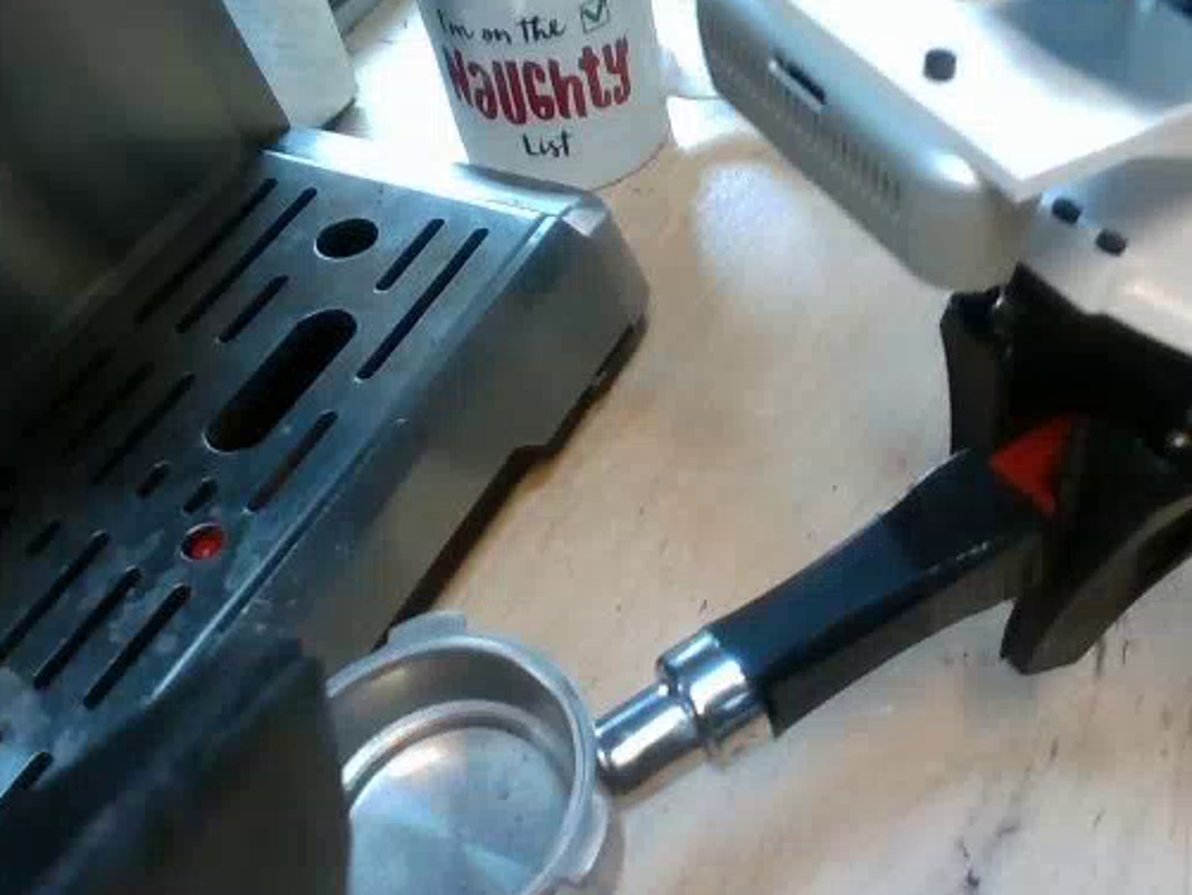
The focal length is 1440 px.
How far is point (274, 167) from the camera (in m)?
0.471
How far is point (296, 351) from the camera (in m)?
0.414
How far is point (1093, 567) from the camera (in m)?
0.293
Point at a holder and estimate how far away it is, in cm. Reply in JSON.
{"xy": [462, 789], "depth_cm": 27.3}
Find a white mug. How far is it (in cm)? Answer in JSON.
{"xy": [548, 15], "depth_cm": 48.3}
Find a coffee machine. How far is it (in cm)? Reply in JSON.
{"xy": [117, 86], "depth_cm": 42.6}
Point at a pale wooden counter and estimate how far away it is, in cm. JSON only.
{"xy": [831, 396], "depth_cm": 45.6}
